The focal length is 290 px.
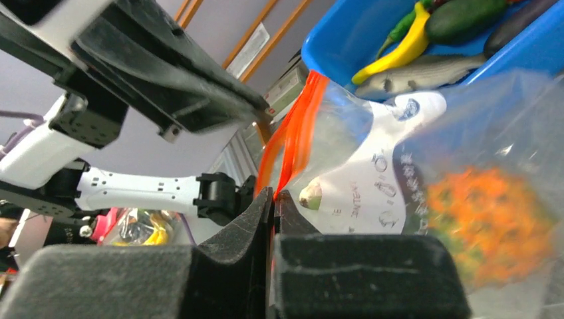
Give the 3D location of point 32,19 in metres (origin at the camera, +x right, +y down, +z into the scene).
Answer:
(-0.149, -0.081, 0.167)

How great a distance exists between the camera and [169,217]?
0.918 meters

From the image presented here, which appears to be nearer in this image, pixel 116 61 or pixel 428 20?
pixel 116 61

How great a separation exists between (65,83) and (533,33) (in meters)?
0.417

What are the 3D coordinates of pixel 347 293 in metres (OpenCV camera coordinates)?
(0.006, 0.015, 0.031)

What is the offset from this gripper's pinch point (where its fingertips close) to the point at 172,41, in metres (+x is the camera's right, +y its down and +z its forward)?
(-0.070, -0.096, 0.041)

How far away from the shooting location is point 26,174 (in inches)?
15.28

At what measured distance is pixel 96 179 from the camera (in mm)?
480

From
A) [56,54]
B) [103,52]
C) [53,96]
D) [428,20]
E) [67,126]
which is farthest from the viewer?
[53,96]

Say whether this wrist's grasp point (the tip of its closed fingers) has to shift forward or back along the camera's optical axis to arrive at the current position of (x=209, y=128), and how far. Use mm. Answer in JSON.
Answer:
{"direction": "forward", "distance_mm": 85}

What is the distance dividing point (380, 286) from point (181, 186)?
529 millimetres

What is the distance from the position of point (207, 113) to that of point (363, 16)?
389 millimetres

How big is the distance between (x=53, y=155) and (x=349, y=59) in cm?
48.0

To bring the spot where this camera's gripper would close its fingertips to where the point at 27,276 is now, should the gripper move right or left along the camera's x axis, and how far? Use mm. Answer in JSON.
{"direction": "left", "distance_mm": 25}

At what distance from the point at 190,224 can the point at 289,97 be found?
0.478 meters

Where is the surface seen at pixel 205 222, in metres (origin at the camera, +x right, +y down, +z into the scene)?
(-0.219, 0.175, 0.777)

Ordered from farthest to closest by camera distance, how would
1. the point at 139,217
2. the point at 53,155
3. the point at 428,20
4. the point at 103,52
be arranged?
the point at 139,217 → the point at 428,20 → the point at 53,155 → the point at 103,52

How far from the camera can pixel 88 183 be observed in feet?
1.543

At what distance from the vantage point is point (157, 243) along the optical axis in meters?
0.853

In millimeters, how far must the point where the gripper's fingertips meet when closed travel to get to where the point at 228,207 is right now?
399

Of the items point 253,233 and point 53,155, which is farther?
point 53,155

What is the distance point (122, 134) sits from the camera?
728 millimetres

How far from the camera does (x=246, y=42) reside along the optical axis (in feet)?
2.025

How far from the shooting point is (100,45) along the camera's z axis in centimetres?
17.7

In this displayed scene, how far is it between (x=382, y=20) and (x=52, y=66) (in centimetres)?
47.4

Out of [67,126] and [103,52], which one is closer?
[103,52]

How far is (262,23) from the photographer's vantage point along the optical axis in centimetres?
58.9
